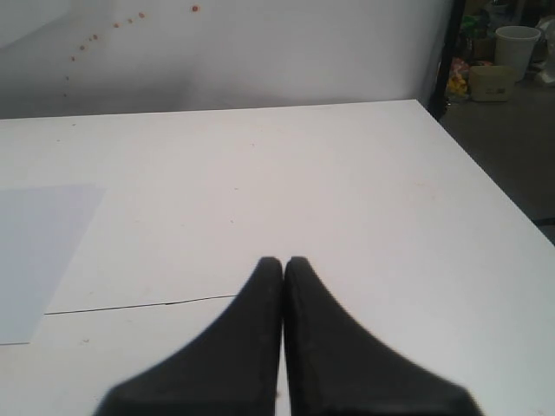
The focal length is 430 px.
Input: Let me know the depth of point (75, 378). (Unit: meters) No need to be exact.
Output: I'd estimate 0.29 meters.
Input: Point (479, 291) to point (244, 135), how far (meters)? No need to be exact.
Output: It comes to 0.37 meters.
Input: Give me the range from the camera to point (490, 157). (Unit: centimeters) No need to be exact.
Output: It's roughly 206 centimeters from the lens.
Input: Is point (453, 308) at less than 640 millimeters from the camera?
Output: yes
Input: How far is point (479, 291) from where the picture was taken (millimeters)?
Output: Estimated at 357 millimeters.
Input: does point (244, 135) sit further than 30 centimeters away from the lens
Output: yes
